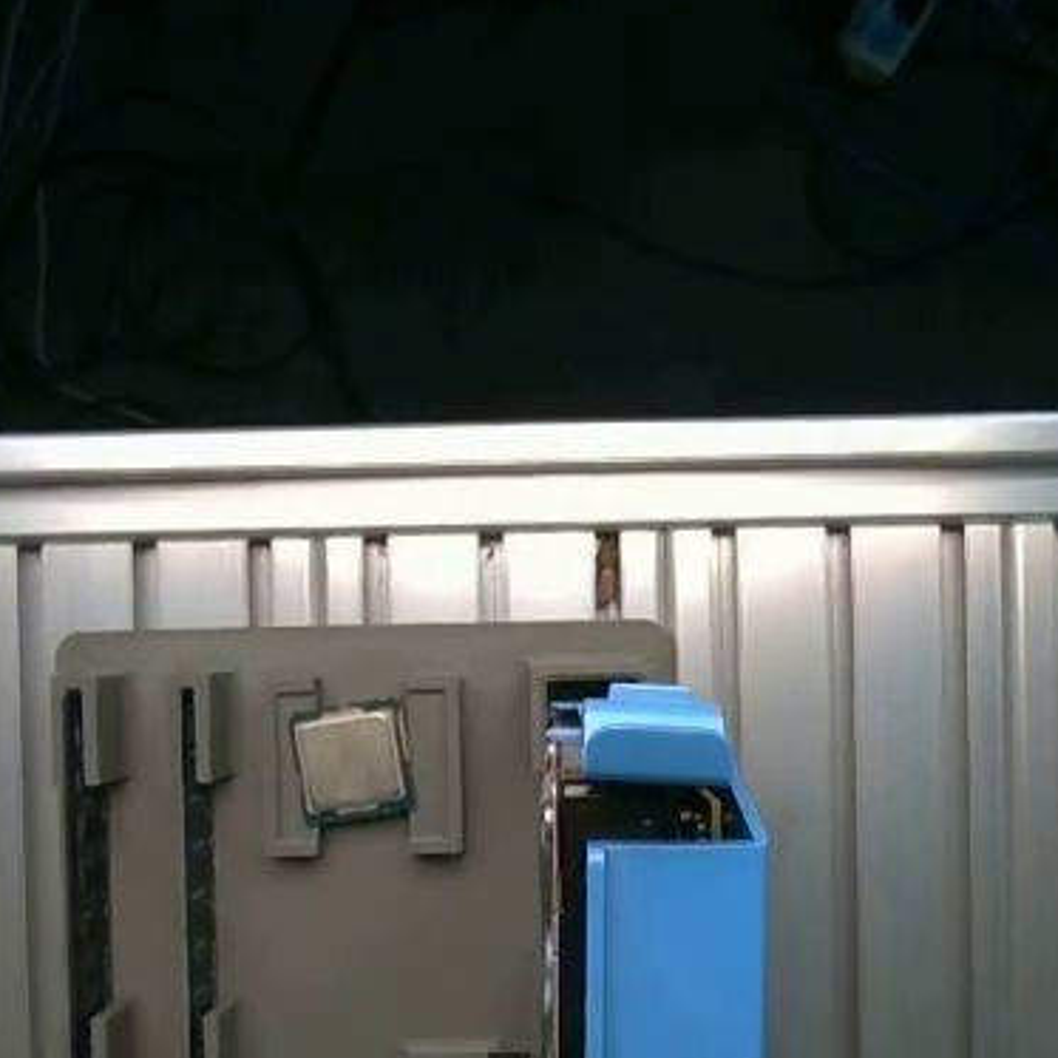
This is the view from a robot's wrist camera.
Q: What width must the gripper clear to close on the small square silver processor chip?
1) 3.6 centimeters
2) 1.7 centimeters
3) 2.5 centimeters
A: 1
